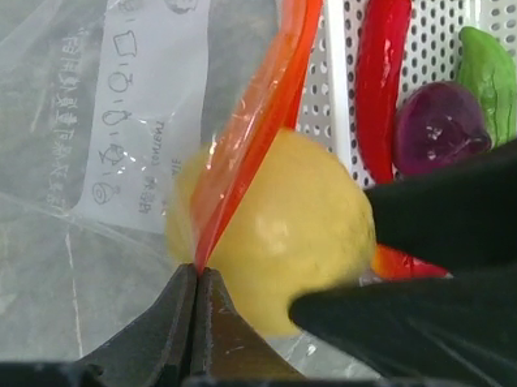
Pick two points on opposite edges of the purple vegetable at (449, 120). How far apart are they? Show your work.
Real size ~ 6.3 cm
Endpoints: (394, 140), (480, 109)
Size in the image = sqrt((480 - 394)**2 + (140 - 109)**2) = 91 px
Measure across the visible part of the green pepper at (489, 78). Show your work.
Real size ~ 8.5 cm
Endpoints: (462, 30), (516, 125)
Size in the image = sqrt((516 - 462)**2 + (125 - 30)**2) = 109 px
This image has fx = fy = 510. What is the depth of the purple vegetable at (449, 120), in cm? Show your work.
Distance = focal length * real size / size in the image = 510 * 6.3 / 91 = 35.3 cm
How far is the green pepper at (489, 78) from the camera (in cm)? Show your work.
Distance = focal length * real size / size in the image = 510 * 8.5 / 109 = 39.8 cm
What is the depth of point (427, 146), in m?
0.344
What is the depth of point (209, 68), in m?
0.318
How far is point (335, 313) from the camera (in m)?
0.159
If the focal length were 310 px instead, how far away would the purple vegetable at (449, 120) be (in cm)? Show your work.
Distance = focal length * real size / size in the image = 310 * 6.3 / 91 = 21.5 cm
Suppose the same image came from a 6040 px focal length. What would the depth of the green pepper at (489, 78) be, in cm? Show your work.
Distance = focal length * real size / size in the image = 6040 * 8.5 / 109 = 471.0 cm
